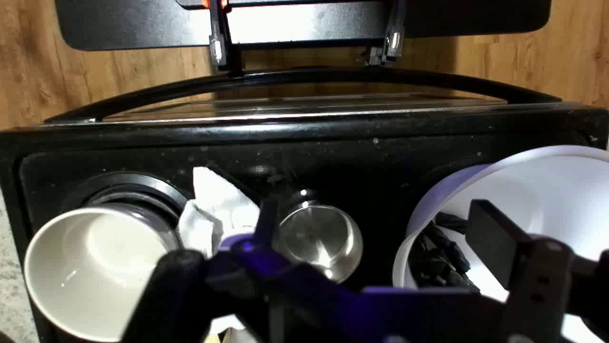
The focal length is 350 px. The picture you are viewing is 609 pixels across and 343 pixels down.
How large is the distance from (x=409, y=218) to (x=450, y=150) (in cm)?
9.8

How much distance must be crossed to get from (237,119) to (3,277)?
1.382 ft

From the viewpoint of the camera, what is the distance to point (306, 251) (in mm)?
463

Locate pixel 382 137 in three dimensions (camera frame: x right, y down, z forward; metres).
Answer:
(0.091, -0.042, 0.420)

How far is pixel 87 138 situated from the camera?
0.410m

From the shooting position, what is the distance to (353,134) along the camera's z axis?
0.415 m

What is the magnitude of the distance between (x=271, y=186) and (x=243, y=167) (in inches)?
1.61

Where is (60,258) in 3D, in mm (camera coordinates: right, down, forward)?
(-279, 98, 396)

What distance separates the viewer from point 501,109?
1.379 feet

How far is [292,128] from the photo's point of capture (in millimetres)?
409

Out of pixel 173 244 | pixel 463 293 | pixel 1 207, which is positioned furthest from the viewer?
pixel 1 207

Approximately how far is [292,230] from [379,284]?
14.3 centimetres

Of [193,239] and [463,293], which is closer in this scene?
[463,293]

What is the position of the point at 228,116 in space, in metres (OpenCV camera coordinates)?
(-0.096, -0.069, 0.427)

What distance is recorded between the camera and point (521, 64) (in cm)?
126.0

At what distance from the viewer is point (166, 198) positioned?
0.428m

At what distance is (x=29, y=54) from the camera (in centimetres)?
121.8

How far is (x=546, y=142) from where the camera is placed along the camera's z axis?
1.369ft

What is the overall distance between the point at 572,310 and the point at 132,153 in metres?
0.429

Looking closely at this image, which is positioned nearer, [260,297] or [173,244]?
[260,297]

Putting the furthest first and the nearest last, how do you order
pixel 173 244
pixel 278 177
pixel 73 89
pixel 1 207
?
1. pixel 73 89
2. pixel 1 207
3. pixel 278 177
4. pixel 173 244

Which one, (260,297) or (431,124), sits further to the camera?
(431,124)

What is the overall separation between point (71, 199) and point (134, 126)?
12.1 centimetres
